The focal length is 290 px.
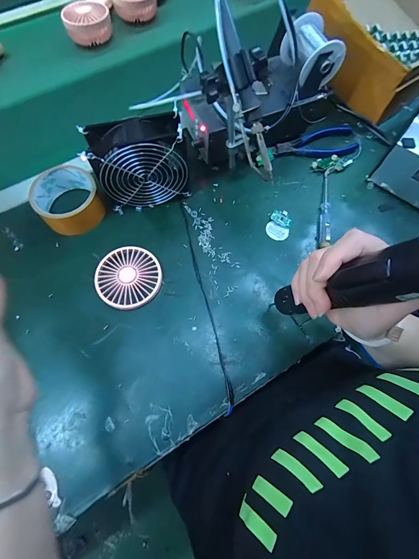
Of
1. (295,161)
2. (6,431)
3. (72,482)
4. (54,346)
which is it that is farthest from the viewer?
(295,161)

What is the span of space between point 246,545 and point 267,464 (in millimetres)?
56

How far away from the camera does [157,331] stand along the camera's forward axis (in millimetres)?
374

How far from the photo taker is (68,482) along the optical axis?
31.9 centimetres

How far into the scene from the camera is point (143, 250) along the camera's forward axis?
406 millimetres

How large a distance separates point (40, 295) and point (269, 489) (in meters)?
0.351

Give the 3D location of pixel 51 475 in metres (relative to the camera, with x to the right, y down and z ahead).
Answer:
(-0.174, 0.215, 0.319)

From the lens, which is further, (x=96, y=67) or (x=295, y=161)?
(x=96, y=67)

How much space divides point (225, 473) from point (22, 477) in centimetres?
22.6

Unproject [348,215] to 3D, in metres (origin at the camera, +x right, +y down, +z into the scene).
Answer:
(0.211, -0.097, 0.440)

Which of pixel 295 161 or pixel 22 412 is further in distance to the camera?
pixel 295 161

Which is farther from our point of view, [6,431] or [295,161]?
[295,161]

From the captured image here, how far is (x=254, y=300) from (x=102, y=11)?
611 mm

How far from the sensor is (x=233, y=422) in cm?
37.3

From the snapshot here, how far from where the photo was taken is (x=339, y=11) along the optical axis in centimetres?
42.4

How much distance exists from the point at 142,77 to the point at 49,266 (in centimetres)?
37.8

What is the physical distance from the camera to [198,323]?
38.2cm

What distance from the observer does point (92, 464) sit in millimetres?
323

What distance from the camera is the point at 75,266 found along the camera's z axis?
0.408 meters

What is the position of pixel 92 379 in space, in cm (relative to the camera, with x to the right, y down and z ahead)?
(-14.2, 12.2, 35.2)

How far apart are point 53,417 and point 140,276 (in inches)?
7.64

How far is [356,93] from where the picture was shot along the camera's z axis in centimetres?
48.1

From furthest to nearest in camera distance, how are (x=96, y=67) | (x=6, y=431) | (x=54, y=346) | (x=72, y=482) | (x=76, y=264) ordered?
(x=96, y=67), (x=76, y=264), (x=54, y=346), (x=72, y=482), (x=6, y=431)
